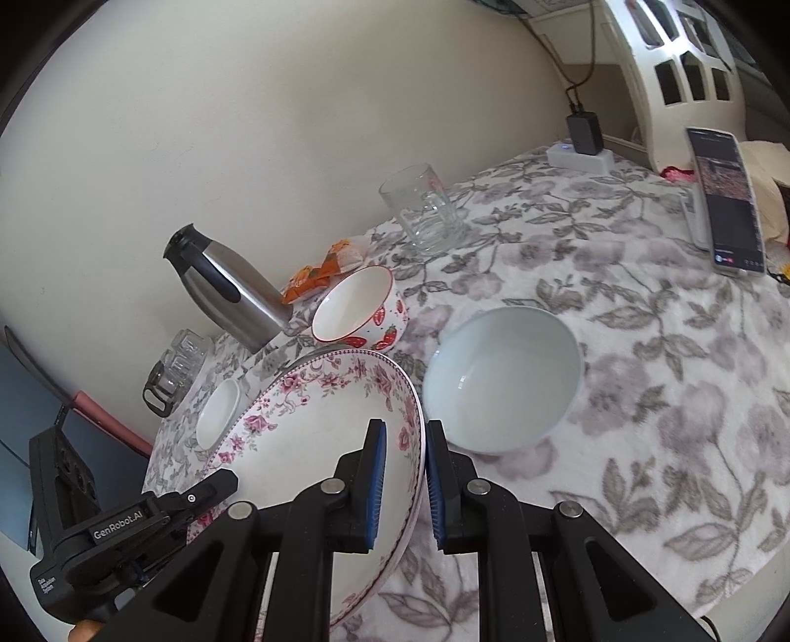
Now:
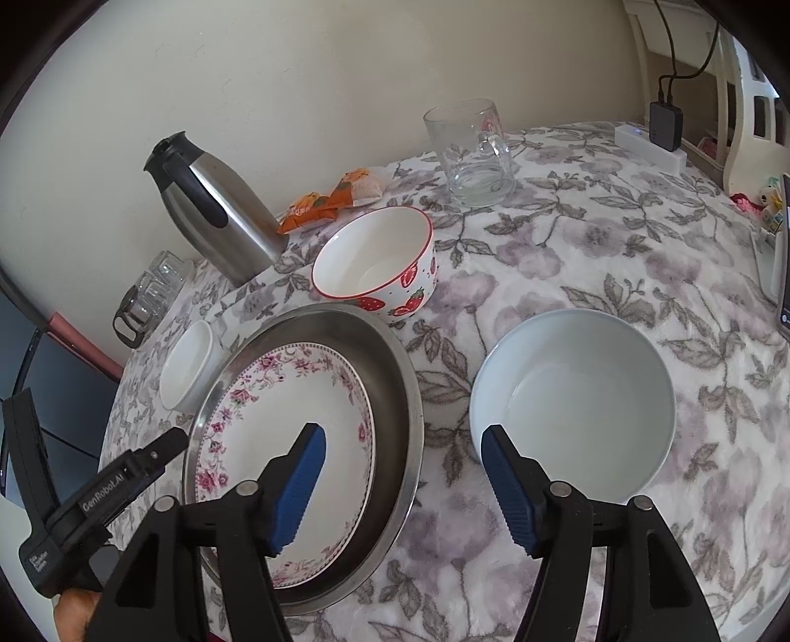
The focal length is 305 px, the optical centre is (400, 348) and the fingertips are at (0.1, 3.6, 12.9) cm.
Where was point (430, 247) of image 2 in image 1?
[393, 292]
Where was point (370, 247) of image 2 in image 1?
[354, 302]
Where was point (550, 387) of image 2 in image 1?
[490, 374]
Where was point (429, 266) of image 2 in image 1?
[396, 307]
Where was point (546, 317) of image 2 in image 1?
[473, 321]
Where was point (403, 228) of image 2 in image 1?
[374, 283]
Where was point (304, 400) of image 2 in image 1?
[332, 419]
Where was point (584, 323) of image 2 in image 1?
[508, 318]
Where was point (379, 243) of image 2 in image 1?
[361, 298]
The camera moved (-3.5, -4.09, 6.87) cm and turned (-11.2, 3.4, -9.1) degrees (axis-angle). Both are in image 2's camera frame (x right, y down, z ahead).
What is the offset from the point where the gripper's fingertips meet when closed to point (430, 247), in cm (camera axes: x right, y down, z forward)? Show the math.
Match in image 1: (393, 292)
Lens distortion: small
With the camera's turn undone = (393, 292) rotated by (11.2, -3.4, 9.1) degrees = (388, 225)
Parallax in x = 388 - 430 = -42 px
Pixels from centre = 388 - 400 = -12 px
Depth = (focal length · move right - pixels from centre · move ahead) / parallax = (305 · (-3.5) - (-12) · 6.87) / (-42) = (-1067.5 - (-82.44)) / (-42) = -985.06 / (-42) = 23.5 cm
Right of the camera ≈ 2.4 cm
Down from the camera ≈ -8.2 cm
From the fingertips = (right, down, depth) - fingertips = (2.4, -8.2, 23.5) - (0.1, 3.6, 12.9) = (2.3, -11.8, 10.6) cm
Between the fingers? no
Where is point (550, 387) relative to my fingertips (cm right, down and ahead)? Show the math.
Match in image 1: (490, 374)
Lens distortion: too large to triangulate
Depth ≈ 17.0 cm
Right of the camera ≈ 9.2 cm
Down from the camera ≈ 2.4 cm
From the fingertips = (right, down, depth) - fingertips = (9.2, 2.4, 17.0) - (0.1, 3.6, 12.9) = (9.1, -1.2, 4.1) cm
Between the fingers? no
